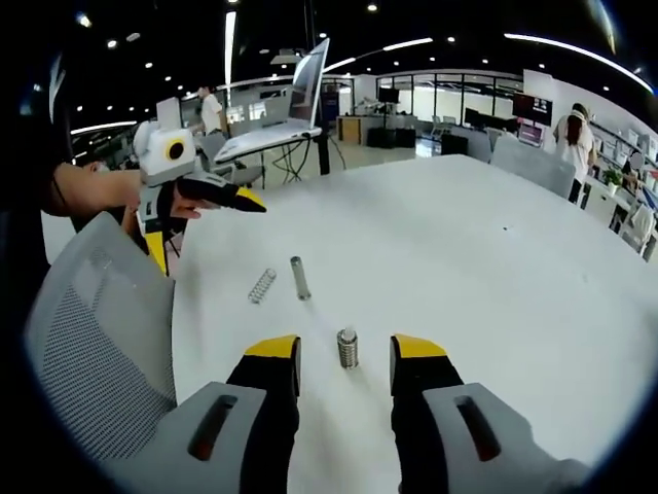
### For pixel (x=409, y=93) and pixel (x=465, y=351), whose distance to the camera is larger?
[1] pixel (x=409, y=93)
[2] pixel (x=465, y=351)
1

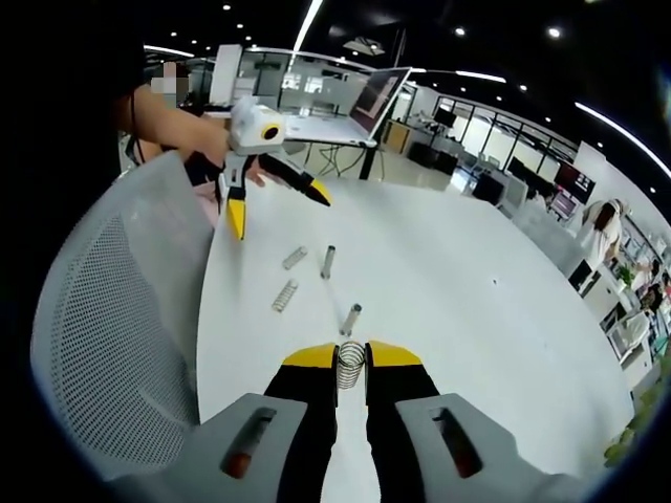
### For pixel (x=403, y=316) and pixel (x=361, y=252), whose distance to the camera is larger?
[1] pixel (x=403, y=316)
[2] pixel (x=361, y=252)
2

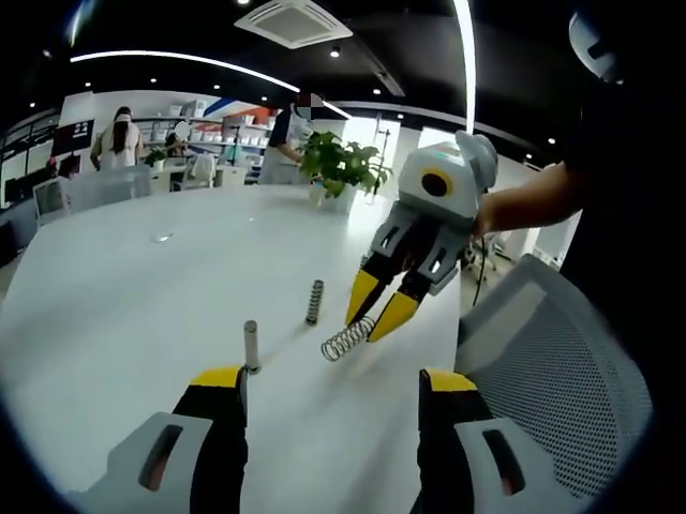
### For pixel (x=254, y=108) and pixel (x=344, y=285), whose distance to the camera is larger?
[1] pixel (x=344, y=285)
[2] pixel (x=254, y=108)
2

